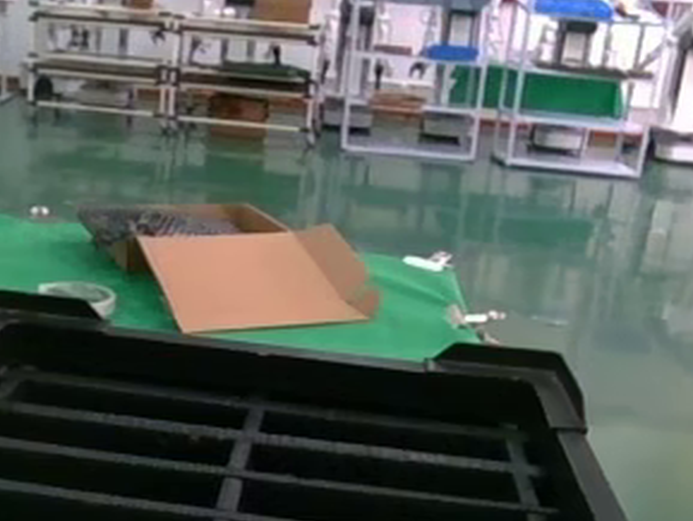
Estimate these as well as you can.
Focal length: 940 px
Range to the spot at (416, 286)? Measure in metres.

The camera is 1.18 metres from the spot at (416, 286).

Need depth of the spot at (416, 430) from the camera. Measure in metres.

The depth is 0.51 metres.

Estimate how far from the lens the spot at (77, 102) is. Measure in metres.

6.16 metres or so.

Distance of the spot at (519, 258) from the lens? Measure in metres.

About 4.27 metres from the camera.

